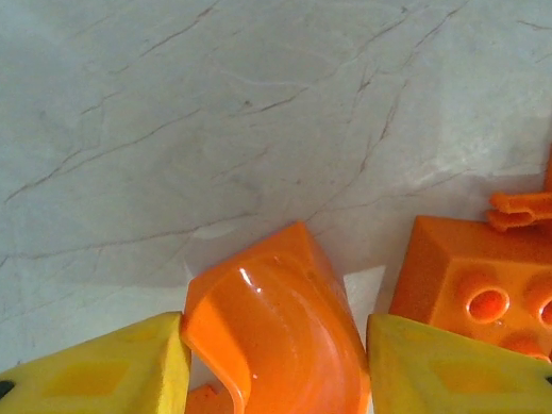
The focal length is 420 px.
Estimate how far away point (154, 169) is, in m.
0.093
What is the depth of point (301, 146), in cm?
9.3
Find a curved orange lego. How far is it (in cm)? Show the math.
Pixel: (269, 321)
Edge pixels: (182, 328), (355, 328)
Apparent span = 355 - 182 = 173 px
Actual span ≈ 3.7 cm
Distance from the camera = focal length × actual span / apparent span = 420 × 3.7 / 173 = 9.0 cm
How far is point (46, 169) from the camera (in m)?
0.092
